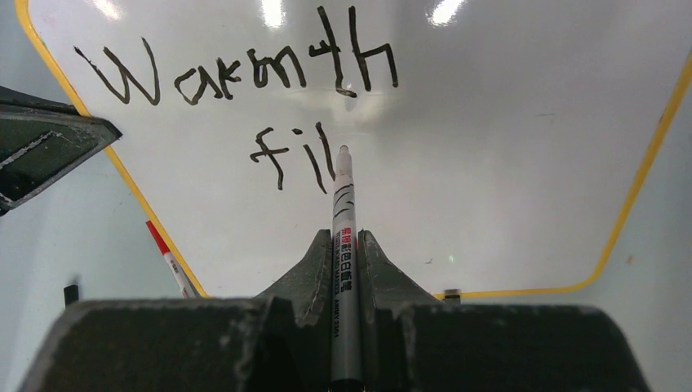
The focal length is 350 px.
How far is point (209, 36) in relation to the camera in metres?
0.191

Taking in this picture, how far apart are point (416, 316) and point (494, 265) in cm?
28.0

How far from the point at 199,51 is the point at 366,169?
0.122 m

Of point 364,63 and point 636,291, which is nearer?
point 364,63

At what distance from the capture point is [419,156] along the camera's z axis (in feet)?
0.752

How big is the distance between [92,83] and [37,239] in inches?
12.18

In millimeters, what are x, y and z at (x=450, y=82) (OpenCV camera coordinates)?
(57, -65, 198)

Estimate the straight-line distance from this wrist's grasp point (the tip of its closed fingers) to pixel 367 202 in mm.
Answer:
108

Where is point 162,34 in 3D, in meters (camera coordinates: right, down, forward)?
(-0.103, -0.090, 0.192)

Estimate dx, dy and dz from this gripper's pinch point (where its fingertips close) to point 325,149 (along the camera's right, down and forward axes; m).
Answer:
(-0.015, -0.048, 0.081)

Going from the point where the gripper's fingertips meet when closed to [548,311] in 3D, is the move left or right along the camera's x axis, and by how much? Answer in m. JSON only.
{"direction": "right", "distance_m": 0.020}

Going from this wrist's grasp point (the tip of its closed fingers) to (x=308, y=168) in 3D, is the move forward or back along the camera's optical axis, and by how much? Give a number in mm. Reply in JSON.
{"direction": "forward", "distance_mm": 91}

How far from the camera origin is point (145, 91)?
0.697 feet

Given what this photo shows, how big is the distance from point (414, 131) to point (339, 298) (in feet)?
0.524

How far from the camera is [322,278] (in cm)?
9.1

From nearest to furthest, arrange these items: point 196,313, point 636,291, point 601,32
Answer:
point 196,313 < point 601,32 < point 636,291

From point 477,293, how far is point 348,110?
0.668 ft

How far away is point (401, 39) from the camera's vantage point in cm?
18.6

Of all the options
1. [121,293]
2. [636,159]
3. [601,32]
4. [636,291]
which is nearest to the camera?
[601,32]

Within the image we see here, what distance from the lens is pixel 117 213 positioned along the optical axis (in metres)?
0.397

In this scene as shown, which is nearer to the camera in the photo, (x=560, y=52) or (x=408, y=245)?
(x=560, y=52)

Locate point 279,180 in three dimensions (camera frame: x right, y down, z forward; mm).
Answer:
(-49, -12, 247)

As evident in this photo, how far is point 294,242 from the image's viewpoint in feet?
0.930

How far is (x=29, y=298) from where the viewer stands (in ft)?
1.297

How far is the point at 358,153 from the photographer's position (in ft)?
0.755

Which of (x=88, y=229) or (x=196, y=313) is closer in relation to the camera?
(x=196, y=313)

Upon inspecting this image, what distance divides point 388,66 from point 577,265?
224mm
